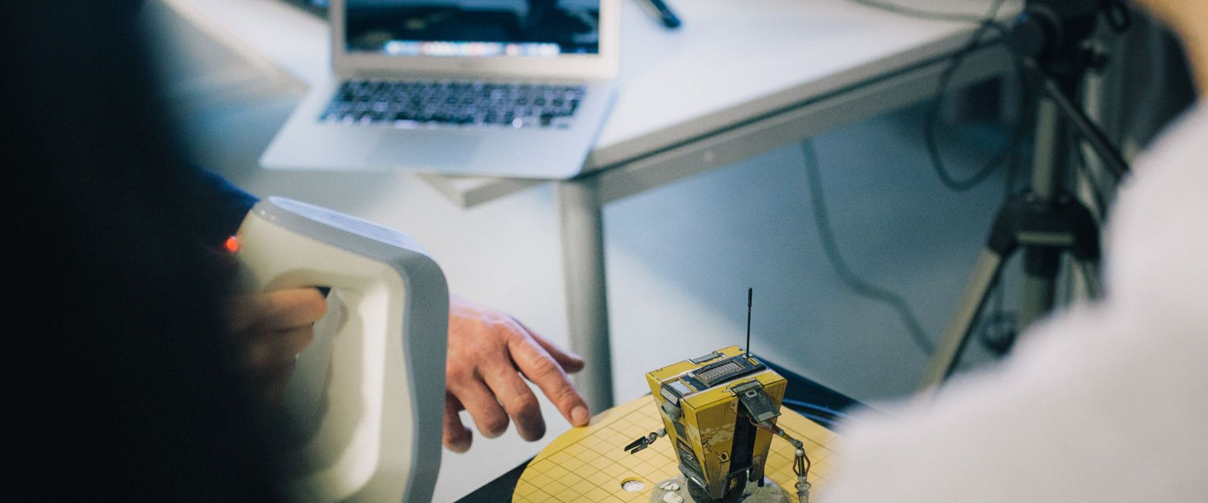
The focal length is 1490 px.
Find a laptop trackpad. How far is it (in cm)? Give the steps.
Pixel: (424, 150)
Edges: (370, 154), (477, 147)
Size in pixels = √((477 - 370)² + (154 - 147)²) = 107 px
Physical size ≈ 10.8 cm
Depth = focal length × physical size / size in pixels = 1490 × 10.8 / 107 = 150.4 cm
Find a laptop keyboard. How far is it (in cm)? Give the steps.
Pixel: (452, 104)
Edges: (329, 104), (577, 104)
Size in pixels = 577 - 329 = 248 px
Physical size ≈ 26.1 cm
Depth = focal length × physical size / size in pixels = 1490 × 26.1 / 248 = 156.8 cm
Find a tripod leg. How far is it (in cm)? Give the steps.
Pixel: (963, 318)
Edges: (926, 391), (995, 252)
Size in pixels = √((995 - 926)² + (391 - 252)²) = 155 px
Physical size ≈ 18.2 cm
Depth = focal length × physical size / size in pixels = 1490 × 18.2 / 155 = 175.0 cm
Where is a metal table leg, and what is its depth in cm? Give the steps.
Pixel: (586, 286)
Edges: (576, 180), (598, 411)
Size in pixels = √((598 - 576)² + (411 - 180)²) = 232 px
Physical size ≈ 24.5 cm
Depth = focal length × physical size / size in pixels = 1490 × 24.5 / 232 = 157.3 cm
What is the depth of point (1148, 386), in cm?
73.9
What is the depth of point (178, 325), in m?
0.736
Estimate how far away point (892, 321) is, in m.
2.243
